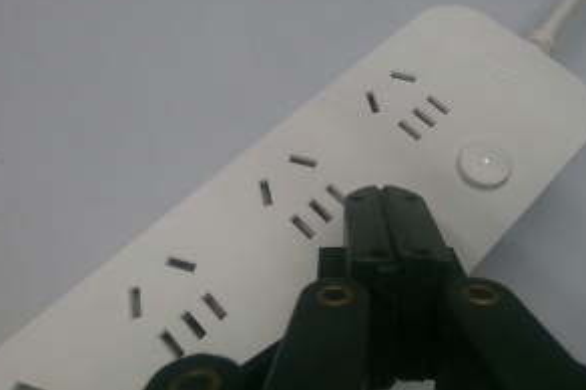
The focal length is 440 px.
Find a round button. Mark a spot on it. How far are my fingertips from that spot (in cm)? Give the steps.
Where the fingertips would meet: pixel (367, 222), depth ≈ 11.2 cm
Round button: pixel (484, 163), depth ≈ 12.0 cm
Forward = object depth - fingertip depth = 12.0 - 11.2 = 0.8 cm
Right of the fingertips ≈ 3.3 cm
Down from the fingertips ≈ -1.6 cm
Distance = √(forward² + right² + down²) = √(0.8² + 3.3² + (-1.6)²) = 3.8 cm
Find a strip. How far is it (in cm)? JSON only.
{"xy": [239, 258], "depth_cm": 11.1}
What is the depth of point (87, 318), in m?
0.104
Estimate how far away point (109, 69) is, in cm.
17.4
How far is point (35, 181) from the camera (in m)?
0.153
